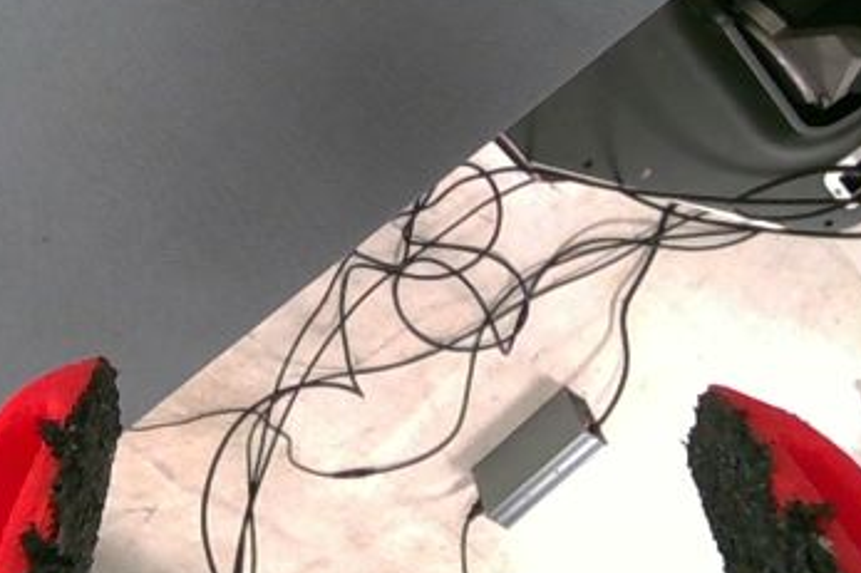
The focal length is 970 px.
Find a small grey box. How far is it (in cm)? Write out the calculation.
Position in the image: (544, 450)
Edge pixels: (481, 504), (590, 409)
Size in the image = √((590 - 481)² + (504 - 409)²) = 145 px
Real size ≈ 22.1 cm
Depth = focal length × real size / size in the image = 970 × 22.1 / 145 = 147.8 cm
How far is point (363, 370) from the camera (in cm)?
140.0
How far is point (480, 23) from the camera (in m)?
0.237
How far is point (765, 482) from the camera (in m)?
0.080
